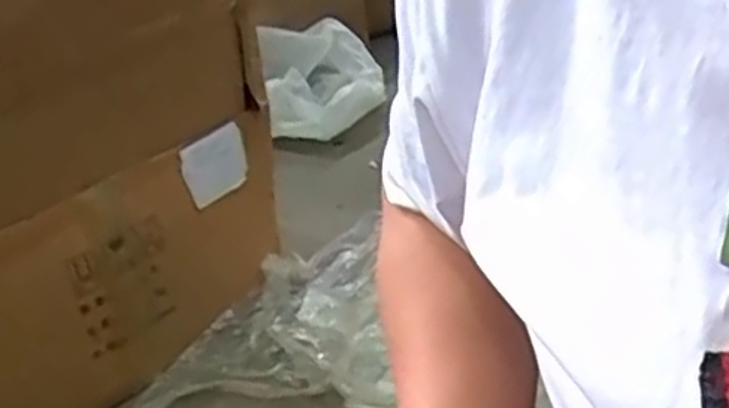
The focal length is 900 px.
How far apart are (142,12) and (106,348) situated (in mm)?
401

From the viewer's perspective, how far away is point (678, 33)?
19.9cm

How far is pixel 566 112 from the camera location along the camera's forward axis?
229 millimetres

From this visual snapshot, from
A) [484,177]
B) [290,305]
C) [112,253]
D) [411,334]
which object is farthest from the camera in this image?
[290,305]

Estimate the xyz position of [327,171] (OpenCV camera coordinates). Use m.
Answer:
(-0.068, -0.061, 1.663)

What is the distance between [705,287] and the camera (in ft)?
0.64

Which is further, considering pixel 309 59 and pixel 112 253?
pixel 309 59

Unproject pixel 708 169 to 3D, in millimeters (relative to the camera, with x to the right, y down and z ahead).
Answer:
(74, -7, 193)

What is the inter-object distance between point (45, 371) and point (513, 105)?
0.92m

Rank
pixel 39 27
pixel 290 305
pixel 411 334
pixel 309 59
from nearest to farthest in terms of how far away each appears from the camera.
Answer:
pixel 411 334
pixel 39 27
pixel 290 305
pixel 309 59

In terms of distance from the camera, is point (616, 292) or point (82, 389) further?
point (82, 389)

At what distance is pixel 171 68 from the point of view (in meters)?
1.06

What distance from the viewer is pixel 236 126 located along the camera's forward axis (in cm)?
118.9

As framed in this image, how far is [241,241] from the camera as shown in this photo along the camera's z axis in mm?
1236

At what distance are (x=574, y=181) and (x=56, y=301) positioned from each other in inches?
35.72

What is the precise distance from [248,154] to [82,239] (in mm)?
269

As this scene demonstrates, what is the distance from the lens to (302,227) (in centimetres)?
158.1

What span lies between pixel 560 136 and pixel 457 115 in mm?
57

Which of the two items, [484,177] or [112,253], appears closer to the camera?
[484,177]

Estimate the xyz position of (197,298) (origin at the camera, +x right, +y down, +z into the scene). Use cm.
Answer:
(-22.0, 12.5, 118.9)

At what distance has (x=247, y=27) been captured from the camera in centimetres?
118.1

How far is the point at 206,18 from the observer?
3.592 feet

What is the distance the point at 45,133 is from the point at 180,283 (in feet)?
0.99
